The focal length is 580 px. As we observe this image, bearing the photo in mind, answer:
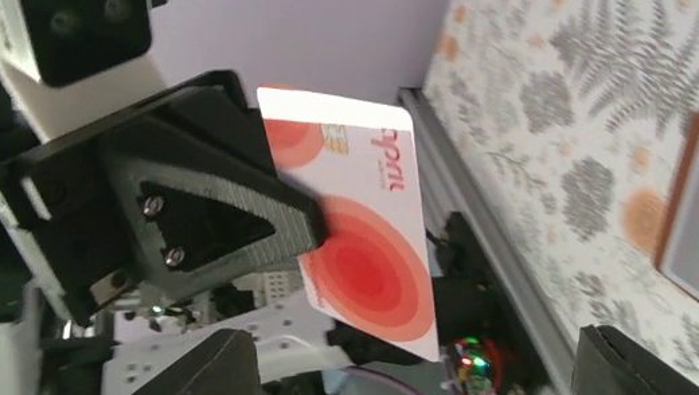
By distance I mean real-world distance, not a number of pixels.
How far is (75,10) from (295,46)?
48.9 centimetres

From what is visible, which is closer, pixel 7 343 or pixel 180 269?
pixel 180 269

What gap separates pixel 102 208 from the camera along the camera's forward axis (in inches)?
8.36

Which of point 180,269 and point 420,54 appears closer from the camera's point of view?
point 180,269

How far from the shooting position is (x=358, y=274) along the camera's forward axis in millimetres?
178

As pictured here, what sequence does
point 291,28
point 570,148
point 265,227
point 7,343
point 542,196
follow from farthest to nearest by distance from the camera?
point 291,28
point 542,196
point 570,148
point 7,343
point 265,227

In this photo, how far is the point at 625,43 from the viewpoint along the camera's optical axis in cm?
36.5

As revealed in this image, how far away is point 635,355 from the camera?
0.252 feet

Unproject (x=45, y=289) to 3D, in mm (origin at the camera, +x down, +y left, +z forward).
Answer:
(31, 105, 216)

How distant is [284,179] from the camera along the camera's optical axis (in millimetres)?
180

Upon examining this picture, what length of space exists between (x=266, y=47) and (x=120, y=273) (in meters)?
0.471

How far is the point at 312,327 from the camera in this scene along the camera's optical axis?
47.3 centimetres

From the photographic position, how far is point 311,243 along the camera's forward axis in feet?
0.583

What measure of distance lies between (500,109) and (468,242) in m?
0.134

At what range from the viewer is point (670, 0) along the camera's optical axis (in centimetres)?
32.7

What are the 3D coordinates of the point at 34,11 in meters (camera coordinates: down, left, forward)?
(-0.055, 0.092, 0.174)

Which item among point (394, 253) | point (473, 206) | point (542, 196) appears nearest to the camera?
point (394, 253)

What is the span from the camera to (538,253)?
1.546 ft

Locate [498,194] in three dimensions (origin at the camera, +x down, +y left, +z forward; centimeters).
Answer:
(-0.3, -13.9, 53.0)

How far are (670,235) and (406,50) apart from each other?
0.437m

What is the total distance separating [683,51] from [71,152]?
0.323 m

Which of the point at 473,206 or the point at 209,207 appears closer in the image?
the point at 209,207

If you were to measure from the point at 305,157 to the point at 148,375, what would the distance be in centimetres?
37.8
